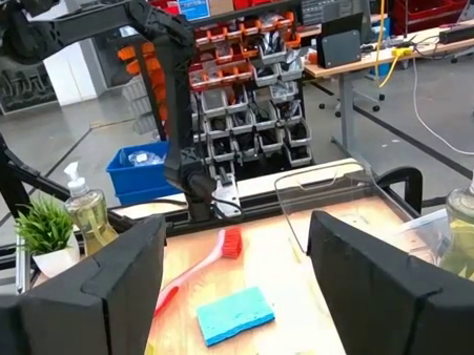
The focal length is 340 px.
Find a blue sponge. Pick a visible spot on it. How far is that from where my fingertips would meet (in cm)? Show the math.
Where the fingertips would meet: pixel (233, 225), depth ≈ 10.9 cm
Blue sponge: pixel (240, 312), depth ≈ 49.0 cm
Forward = object depth - fingertip depth = 49.0 - 10.9 = 38.1 cm
Right of the fingertips ≈ 4.6 cm
Down from the fingertips ≈ 19.1 cm
Distance = sqrt(forward^2 + right^2 + down^2) = sqrt(38.1^2 + 4.6^2 + 19.1^2) = 42.9 cm
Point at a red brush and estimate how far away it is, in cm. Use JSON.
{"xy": [228, 241], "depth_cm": 63.2}
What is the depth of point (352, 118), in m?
2.71
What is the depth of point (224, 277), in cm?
58.2
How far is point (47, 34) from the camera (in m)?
0.48
